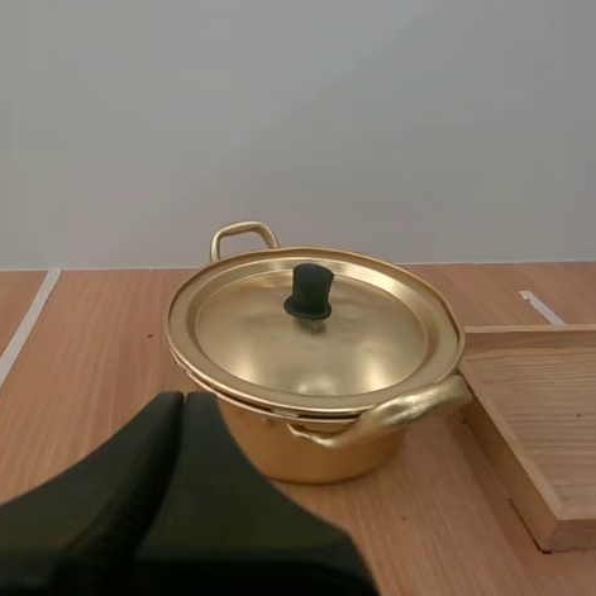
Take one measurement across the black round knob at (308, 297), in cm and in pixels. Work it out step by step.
Physical span ~ 3.1 cm
Edges: (307, 318), (311, 263)
Span in pixels = sqrt((311 - 307)**2 + (318 - 263)**2) = 55 px
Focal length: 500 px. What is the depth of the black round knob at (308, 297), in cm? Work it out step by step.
Depth = focal length * physical span / span in pixels = 500 * 3.1 / 55 = 28.2 cm
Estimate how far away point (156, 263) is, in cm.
49.2
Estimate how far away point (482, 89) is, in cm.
41.9
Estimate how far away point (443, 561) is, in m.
0.234
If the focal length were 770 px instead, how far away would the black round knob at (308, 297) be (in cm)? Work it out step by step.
Depth = focal length * physical span / span in pixels = 770 * 3.1 / 55 = 43.4 cm
